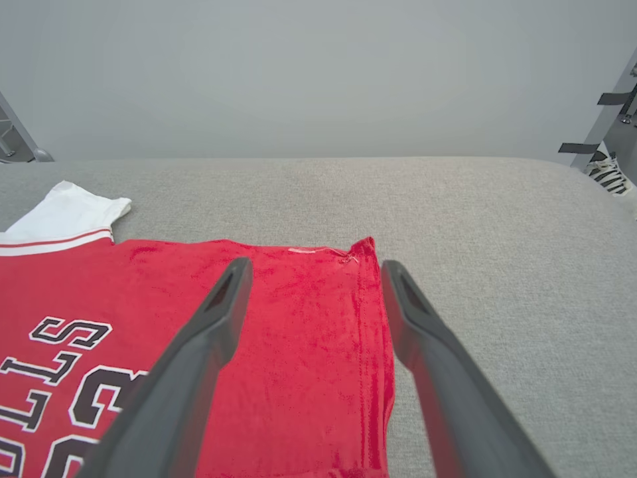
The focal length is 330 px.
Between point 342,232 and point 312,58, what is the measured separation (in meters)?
0.330

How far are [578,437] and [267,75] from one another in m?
0.565

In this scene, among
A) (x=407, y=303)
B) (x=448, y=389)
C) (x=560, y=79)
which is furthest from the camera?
(x=560, y=79)

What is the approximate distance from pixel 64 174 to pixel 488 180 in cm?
54.5

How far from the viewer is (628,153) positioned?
1.098m

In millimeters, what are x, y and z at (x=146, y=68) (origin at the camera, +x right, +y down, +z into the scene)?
(-298, -296, 543)

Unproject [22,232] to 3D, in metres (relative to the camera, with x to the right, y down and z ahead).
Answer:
(-0.316, -0.007, 0.326)

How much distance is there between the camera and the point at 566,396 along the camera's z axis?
0.221 metres

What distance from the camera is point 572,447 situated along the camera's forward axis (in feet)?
0.662

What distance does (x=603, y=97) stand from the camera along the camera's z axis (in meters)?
0.498

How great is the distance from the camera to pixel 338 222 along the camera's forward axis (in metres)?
0.330

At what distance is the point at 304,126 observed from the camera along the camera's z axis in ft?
1.925

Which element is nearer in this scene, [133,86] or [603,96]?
[603,96]

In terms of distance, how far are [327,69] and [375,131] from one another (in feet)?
0.435

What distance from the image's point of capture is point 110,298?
266 millimetres

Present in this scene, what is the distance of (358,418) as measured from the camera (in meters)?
0.208

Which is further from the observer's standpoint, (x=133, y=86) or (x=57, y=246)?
(x=133, y=86)

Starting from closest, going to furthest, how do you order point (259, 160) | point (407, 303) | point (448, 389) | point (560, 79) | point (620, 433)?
1. point (448, 389)
2. point (407, 303)
3. point (620, 433)
4. point (259, 160)
5. point (560, 79)

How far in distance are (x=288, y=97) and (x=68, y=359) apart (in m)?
0.480

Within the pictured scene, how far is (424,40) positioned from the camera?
1.531ft

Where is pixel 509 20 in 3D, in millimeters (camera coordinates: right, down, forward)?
(257, -294, 438)

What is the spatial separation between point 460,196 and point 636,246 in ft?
0.563

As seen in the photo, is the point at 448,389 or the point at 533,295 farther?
the point at 533,295
